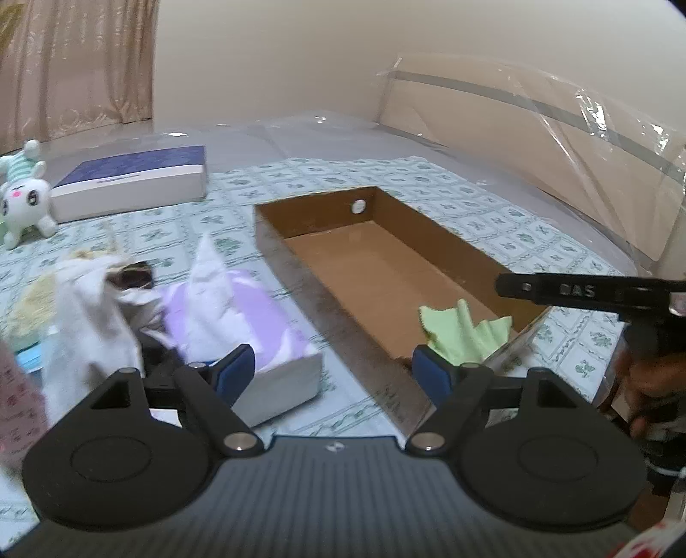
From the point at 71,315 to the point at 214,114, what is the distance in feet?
4.327

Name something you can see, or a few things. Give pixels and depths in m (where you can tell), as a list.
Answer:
- bed (493, 215): 0.705 m
- blue-topped flat box (129, 180): 0.488 m
- purple tissue box (240, 318): 0.226 m
- long cardboard box (326, 206): 0.480 m
- plush bunny (24, 198)

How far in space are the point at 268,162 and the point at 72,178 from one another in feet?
1.630

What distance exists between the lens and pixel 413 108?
1.486 meters

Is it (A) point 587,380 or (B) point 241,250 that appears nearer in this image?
(A) point 587,380

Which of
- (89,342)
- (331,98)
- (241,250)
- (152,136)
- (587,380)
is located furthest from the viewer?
(331,98)

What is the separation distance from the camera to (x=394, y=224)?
0.499 metres

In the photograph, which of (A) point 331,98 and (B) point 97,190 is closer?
(B) point 97,190

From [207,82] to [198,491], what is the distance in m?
1.482

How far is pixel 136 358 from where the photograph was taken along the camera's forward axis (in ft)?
0.630

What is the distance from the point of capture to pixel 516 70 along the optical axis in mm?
976

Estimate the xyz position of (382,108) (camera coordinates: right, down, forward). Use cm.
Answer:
(27.2, -94.6, 166.5)

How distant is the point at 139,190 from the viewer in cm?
50.0

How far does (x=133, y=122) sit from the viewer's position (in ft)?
4.931

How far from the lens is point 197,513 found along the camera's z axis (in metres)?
0.037

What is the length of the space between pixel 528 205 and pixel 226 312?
3.001 ft

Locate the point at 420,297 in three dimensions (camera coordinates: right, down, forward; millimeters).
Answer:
(106, 31, 388)

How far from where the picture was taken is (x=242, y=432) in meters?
0.061
